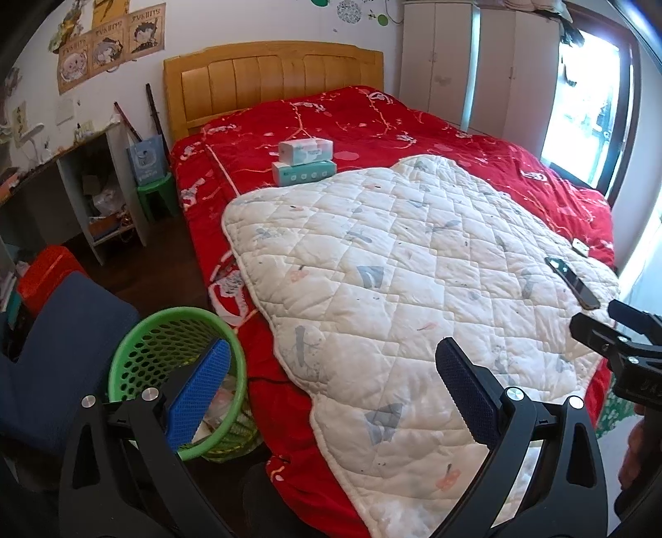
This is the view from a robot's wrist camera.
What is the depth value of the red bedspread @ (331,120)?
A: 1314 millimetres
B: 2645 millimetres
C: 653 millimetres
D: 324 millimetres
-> A
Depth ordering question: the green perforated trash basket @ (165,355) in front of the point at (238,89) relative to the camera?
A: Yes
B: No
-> A
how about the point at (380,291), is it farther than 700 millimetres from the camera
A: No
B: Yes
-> A
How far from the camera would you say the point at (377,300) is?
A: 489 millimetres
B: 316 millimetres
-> B
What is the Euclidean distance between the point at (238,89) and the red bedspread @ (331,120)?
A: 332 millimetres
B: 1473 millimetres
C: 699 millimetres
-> C
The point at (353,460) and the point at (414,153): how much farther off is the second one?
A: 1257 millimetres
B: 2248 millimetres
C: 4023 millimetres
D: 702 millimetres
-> D
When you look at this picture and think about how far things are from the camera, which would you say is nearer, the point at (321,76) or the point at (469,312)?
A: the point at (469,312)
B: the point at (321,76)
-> A
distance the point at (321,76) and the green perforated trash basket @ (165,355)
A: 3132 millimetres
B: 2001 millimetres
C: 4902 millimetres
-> B
